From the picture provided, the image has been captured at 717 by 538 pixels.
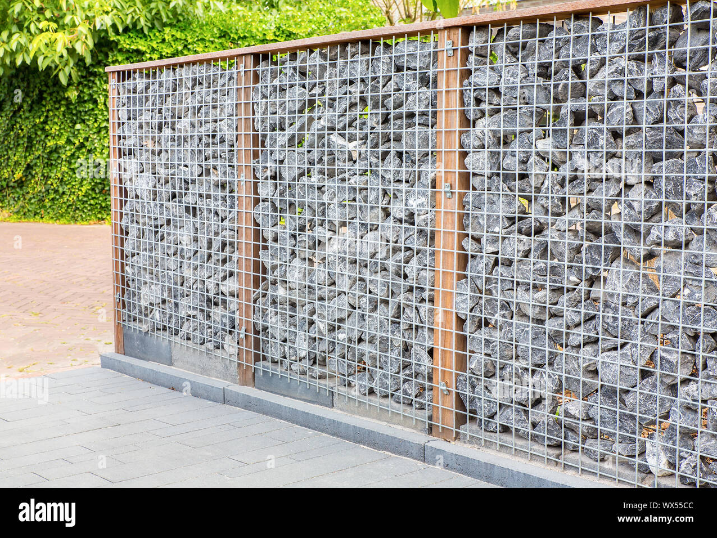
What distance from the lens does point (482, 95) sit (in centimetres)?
358

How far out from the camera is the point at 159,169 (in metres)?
5.49

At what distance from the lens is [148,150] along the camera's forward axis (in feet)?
18.4

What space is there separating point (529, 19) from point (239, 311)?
254 cm

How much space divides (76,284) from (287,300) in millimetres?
5969

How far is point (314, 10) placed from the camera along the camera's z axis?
14177 millimetres

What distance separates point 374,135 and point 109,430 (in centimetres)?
225

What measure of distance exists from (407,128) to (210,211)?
1.73 meters

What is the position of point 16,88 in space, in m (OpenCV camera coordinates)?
(-7.08, -3.74, 15.97)

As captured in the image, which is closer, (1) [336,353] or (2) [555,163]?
(2) [555,163]

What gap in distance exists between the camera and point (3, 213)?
1676 centimetres

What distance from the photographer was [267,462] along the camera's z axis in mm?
3885

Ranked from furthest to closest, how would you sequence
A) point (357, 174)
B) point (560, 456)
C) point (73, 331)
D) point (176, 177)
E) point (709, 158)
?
point (73, 331) > point (176, 177) > point (357, 174) > point (560, 456) > point (709, 158)

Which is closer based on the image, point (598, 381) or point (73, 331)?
point (598, 381)

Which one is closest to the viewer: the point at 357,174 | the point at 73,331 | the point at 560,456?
the point at 560,456

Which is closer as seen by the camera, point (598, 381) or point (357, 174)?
point (598, 381)

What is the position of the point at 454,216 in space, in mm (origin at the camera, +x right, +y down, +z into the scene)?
(459, -249, 3697)

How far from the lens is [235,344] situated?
16.4 feet

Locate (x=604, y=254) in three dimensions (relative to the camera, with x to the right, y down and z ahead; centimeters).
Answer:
(102, -6, 321)

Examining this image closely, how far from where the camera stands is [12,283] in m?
9.69

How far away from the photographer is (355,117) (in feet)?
13.7

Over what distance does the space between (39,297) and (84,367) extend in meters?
3.24

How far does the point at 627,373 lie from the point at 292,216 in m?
2.18
